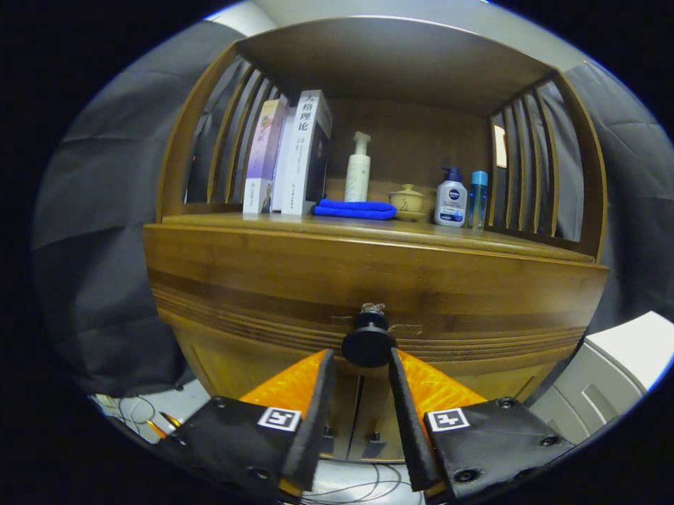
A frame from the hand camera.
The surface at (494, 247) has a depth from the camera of 16.6 cm.
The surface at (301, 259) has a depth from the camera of 19.8 cm.
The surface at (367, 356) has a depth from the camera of 14.5 cm.
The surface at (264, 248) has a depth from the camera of 20.4 cm.
